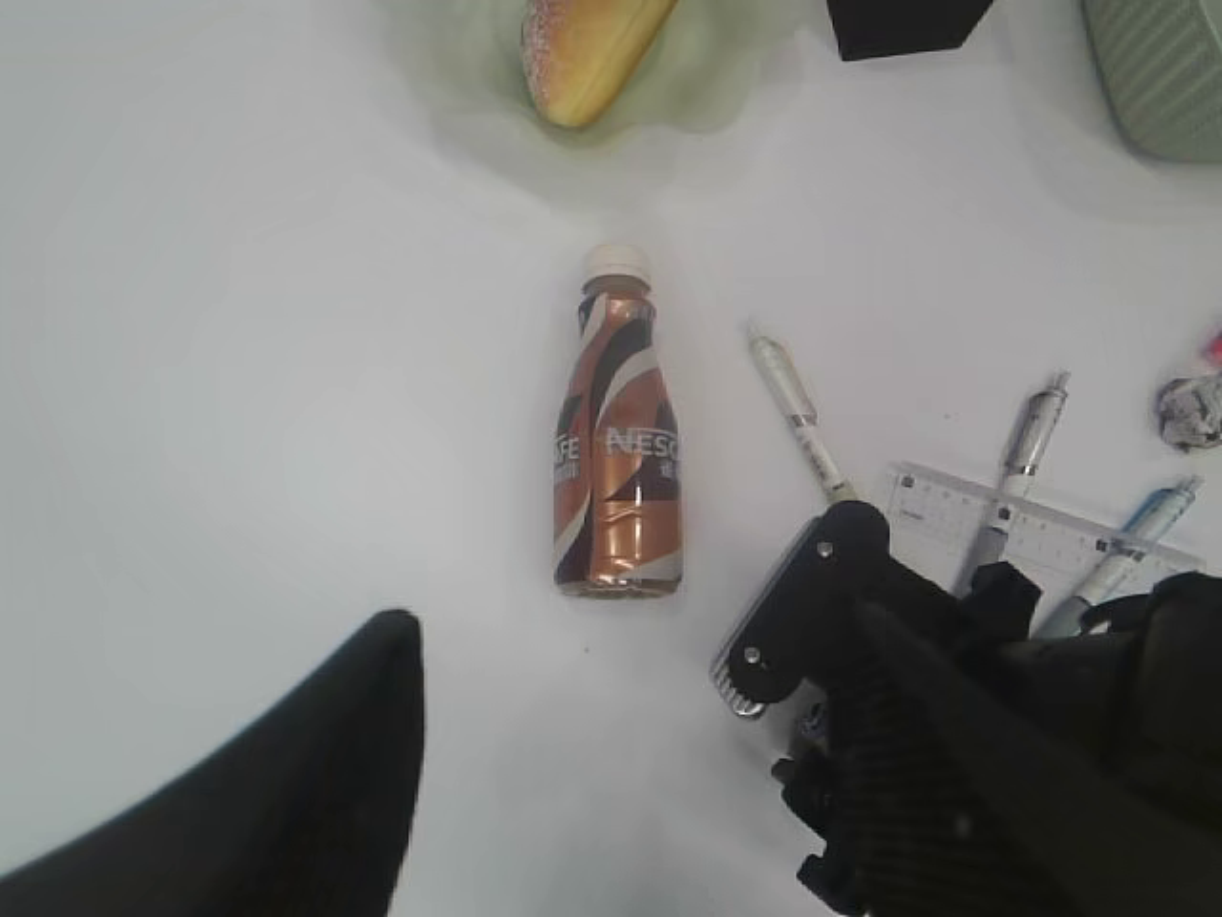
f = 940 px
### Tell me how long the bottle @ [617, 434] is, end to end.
0.165 meters.

